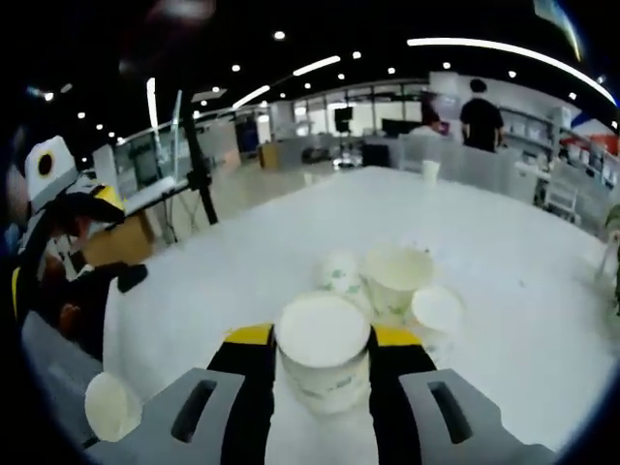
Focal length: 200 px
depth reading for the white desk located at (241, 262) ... 14.7 inches
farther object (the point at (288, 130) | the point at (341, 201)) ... the point at (288, 130)
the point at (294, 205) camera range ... 23.9 inches
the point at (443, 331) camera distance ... 5.1 inches
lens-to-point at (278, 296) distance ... 11.3 inches
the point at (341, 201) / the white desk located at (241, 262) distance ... 13.5 inches
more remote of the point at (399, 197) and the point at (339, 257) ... the point at (399, 197)
